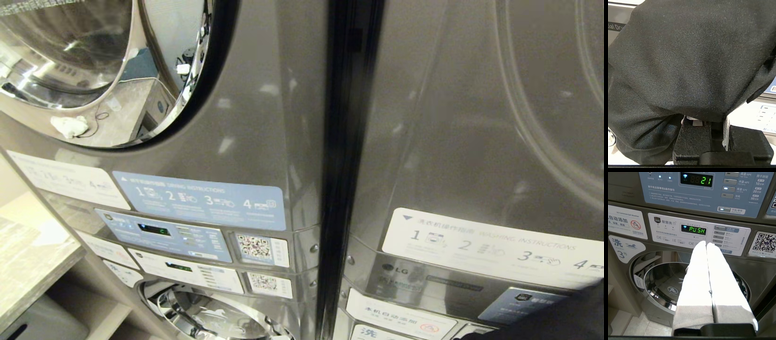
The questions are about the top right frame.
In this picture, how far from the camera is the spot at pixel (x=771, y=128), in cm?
31.6 cm
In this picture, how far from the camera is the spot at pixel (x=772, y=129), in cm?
31.7 cm
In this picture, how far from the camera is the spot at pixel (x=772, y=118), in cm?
28.7 cm
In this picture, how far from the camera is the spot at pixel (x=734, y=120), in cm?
33.0 cm
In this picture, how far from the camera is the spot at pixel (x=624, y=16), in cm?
20.6 cm
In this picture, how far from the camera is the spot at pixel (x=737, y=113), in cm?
30.7 cm
